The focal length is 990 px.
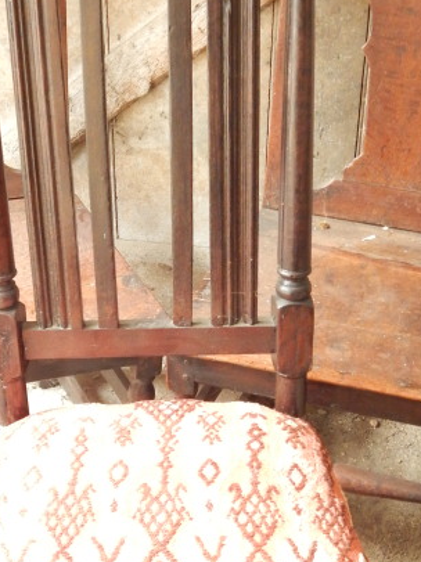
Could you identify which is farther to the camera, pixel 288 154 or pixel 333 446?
pixel 333 446

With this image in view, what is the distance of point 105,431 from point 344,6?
45.8 inches

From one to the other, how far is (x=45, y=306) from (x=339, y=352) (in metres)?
0.51

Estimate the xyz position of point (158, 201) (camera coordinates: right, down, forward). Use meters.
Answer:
(-0.12, -0.18, 2.28)

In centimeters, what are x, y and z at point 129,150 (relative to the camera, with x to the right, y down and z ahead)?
(-18, -29, 222)

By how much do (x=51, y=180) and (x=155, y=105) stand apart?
0.96 m

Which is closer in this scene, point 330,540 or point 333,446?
point 330,540

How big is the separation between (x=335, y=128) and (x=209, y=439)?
1115 mm

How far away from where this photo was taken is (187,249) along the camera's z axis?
4.23 feet

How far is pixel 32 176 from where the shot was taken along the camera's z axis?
1.23 metres

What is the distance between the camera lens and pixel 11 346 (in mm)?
1298

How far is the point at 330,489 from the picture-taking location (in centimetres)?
124

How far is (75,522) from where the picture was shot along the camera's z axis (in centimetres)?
116

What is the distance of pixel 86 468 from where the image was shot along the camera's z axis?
123 cm

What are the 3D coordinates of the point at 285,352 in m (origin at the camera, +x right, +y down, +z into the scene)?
(0.10, 0.09, 1.31)

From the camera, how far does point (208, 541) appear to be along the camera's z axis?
1.14 meters

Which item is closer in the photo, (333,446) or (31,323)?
(31,323)

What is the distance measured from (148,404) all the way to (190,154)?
347 millimetres

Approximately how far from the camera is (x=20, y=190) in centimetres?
191

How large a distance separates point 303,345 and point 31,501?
40cm

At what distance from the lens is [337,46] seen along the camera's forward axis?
210 cm
